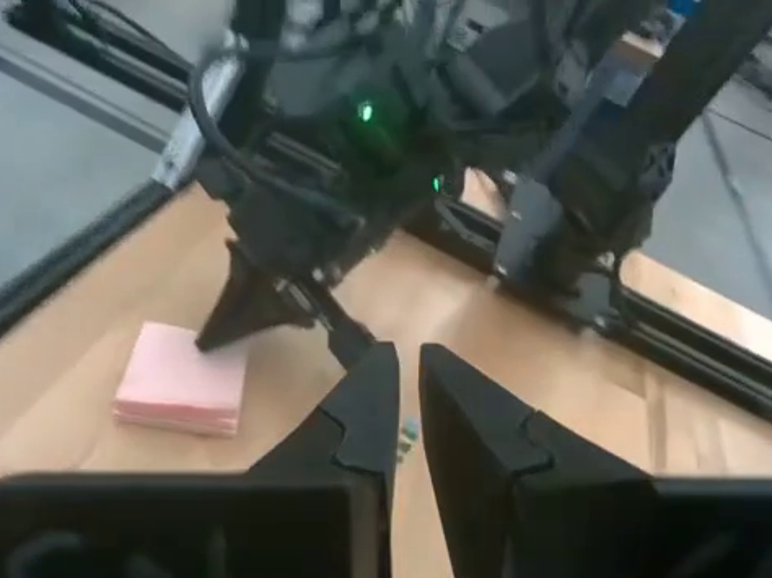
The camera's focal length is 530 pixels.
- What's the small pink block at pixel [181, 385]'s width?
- Best guess: 7.4 centimeters.
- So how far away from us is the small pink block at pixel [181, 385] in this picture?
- It's 34.0 centimeters away.
